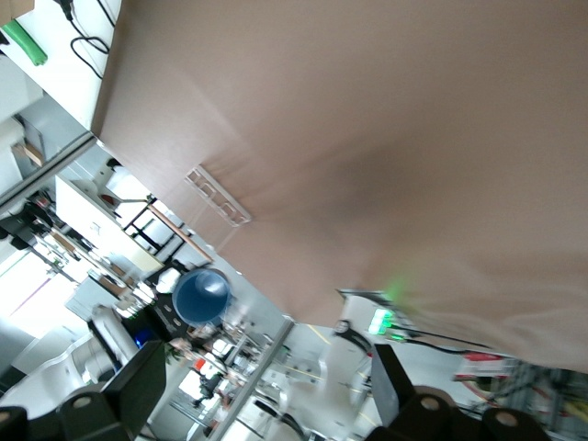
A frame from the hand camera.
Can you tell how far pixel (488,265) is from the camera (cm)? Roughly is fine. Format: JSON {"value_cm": 71}
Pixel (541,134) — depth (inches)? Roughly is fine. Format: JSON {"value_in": 18}
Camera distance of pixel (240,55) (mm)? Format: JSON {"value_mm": 649}
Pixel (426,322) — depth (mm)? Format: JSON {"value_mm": 1029}
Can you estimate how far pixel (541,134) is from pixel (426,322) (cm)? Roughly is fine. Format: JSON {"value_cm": 70}
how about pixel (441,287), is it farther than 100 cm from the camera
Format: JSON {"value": false}
